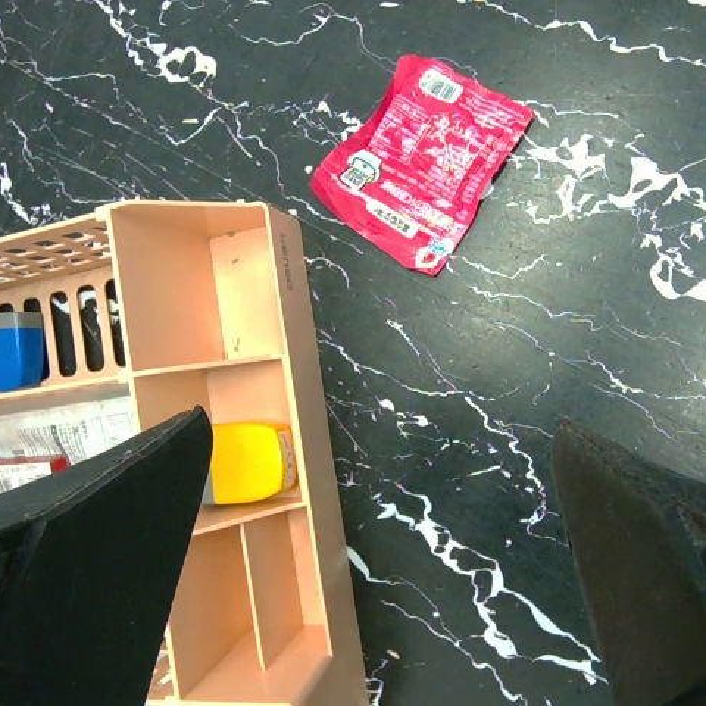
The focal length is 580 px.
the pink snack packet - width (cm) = 7.5
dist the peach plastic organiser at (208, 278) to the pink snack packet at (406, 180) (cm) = 13.4
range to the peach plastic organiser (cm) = 35.1
